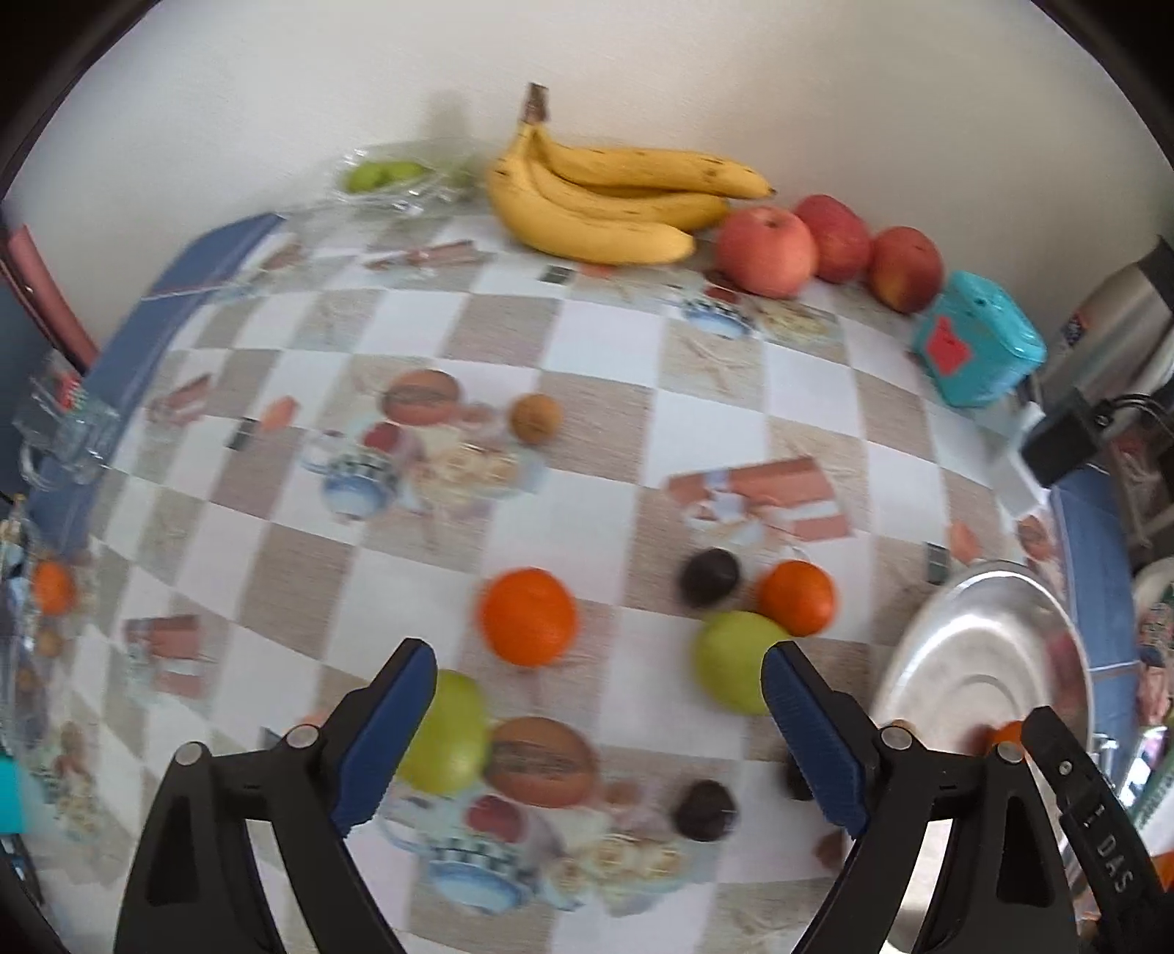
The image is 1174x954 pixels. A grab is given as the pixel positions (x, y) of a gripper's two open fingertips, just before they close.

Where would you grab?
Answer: [[660, 849], [739, 768]]

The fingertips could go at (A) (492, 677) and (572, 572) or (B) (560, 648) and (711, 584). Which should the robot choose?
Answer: A

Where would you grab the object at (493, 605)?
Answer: [[469, 660], [592, 585]]

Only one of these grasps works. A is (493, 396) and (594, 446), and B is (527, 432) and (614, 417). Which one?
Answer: A

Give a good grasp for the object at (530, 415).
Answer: [[492, 437], [580, 423]]

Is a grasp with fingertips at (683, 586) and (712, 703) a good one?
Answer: No

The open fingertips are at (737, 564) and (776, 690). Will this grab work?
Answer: No

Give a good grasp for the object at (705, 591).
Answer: [[670, 545], [740, 617]]

